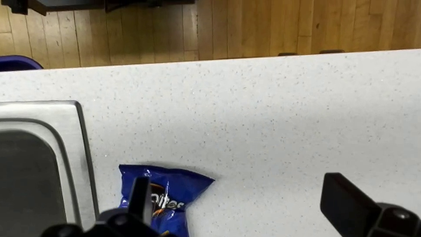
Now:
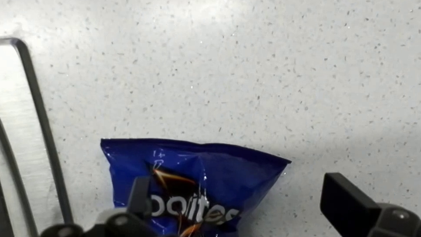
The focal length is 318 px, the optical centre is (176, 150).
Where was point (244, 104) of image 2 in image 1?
[196, 145]
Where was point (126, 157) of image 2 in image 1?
[131, 173]
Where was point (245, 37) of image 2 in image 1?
[200, 110]
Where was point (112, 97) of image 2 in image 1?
[124, 135]
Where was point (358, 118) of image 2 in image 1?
[258, 157]
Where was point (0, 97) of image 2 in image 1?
[64, 131]
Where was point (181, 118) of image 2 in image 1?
[161, 149]
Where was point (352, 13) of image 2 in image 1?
[260, 102]
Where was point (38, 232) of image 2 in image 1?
[77, 202]
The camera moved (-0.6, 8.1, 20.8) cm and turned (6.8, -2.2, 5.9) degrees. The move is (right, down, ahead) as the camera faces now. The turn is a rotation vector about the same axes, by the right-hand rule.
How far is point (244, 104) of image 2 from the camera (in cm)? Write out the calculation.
In image 1: (196, 145)
Lens distortion: small
With the camera's turn undone = (196, 145) rotated by (-6.8, 2.2, -5.9) degrees = (210, 180)
Shift in y = 180 - 104 = 76 px
Pixels from centre = 180 - 150 = 30 px
Depth = (focal length * move down - pixels from centre * move ahead) / shift = (318 * 8.1 - 30 * 20.8) / 76 = (2575.8 - 624) / 76 = 1951.8 / 76 = 25.7 cm
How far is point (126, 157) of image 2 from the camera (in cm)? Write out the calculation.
In image 1: (131, 173)
Lens distortion: small
With the camera's turn undone = (131, 173) rotated by (-6.8, 2.2, -5.9) degrees = (147, 215)
Shift in y = 215 - 157 = 58 px
Pixels from centre = 215 - 150 = 65 px
Depth = (focal length * move down - pixels from centre * move ahead) / shift = (318 * 8.1 - 65 * 20.8) / 58 = (2575.8 - 1352) / 58 = 1223.8 / 58 = 21.1 cm
